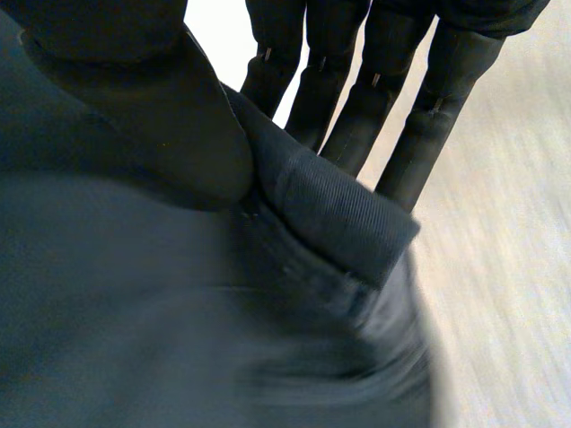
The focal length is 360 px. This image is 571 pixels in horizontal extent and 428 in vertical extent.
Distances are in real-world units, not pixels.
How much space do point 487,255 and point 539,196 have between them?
4.63 inches

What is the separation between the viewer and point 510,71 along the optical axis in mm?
576

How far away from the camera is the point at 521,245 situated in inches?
21.42

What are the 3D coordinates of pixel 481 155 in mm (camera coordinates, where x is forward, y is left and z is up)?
(580, -323, 96)

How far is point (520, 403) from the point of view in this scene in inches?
20.60

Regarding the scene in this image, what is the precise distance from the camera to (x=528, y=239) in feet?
1.78

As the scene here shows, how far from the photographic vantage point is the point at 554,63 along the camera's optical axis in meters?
0.55

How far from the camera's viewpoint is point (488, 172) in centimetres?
57.3

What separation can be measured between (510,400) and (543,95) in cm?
47.3

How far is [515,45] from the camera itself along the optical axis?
1.893 ft

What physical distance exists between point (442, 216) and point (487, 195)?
0.249 ft

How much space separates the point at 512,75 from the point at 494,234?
0.26 metres

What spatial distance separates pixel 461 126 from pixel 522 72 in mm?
124

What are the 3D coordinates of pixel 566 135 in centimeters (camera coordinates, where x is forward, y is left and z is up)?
(53.7, -43.0, 12.1)

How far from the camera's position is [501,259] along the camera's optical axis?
0.55 meters

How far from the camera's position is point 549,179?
1.767ft

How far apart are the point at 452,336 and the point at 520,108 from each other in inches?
15.09

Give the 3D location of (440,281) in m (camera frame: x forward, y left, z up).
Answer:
(0.584, -0.256, -0.111)
